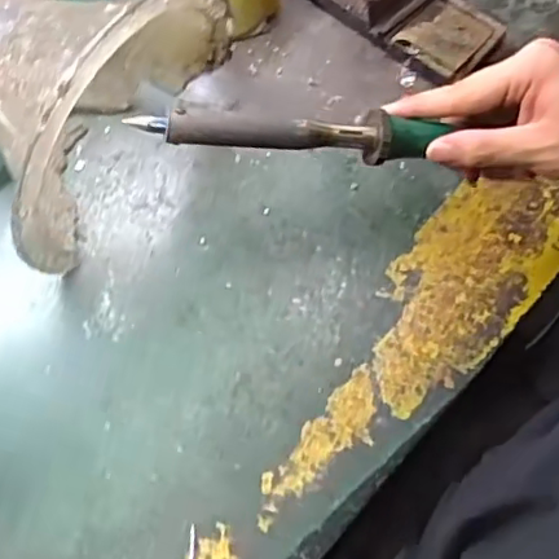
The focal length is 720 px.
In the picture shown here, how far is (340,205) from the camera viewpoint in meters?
0.536

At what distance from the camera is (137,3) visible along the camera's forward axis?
383mm

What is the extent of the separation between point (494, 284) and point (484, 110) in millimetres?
148

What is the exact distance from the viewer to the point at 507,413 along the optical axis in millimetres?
561

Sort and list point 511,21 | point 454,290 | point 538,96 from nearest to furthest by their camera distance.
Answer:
1. point 538,96
2. point 454,290
3. point 511,21

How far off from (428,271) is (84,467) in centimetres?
26.8

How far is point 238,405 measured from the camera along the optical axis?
0.484 meters

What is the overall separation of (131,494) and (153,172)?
22.5cm

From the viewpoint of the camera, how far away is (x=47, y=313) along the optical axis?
0.493m

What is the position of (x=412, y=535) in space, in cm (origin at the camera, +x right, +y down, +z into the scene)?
(8.8, 17.2, 52.7)

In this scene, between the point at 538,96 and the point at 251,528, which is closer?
the point at 538,96

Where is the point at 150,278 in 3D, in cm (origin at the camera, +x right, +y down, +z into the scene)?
(-9.1, -0.1, 50.7)

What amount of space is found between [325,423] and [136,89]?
0.281 metres

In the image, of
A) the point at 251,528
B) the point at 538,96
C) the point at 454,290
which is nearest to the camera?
the point at 538,96

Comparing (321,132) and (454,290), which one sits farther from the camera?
(454,290)

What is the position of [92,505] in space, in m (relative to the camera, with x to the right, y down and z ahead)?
(-0.118, 0.141, 0.458)

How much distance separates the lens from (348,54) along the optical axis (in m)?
0.579

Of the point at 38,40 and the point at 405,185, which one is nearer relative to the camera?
the point at 38,40

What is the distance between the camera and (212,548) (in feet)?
1.492

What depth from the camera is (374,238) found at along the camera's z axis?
1.731ft

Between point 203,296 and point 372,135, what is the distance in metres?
0.167

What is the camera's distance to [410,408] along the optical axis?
491mm

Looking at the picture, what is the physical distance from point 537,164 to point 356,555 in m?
0.286
